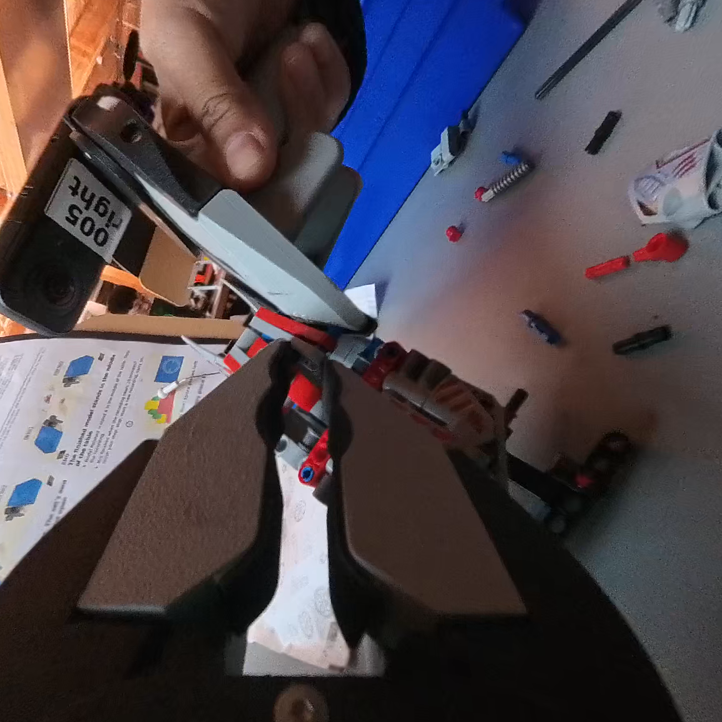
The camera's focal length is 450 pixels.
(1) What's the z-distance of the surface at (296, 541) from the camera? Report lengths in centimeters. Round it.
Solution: Close to 33 centimeters.
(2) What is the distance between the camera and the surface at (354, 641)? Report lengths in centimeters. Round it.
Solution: It's 24 centimeters away.
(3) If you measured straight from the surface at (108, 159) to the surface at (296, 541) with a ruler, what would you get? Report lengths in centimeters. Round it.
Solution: 27 centimeters
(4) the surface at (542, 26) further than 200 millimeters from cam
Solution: Yes.
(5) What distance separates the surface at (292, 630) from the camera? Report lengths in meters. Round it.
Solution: About 0.30 meters from the camera.
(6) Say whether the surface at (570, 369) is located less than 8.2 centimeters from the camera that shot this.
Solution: No.
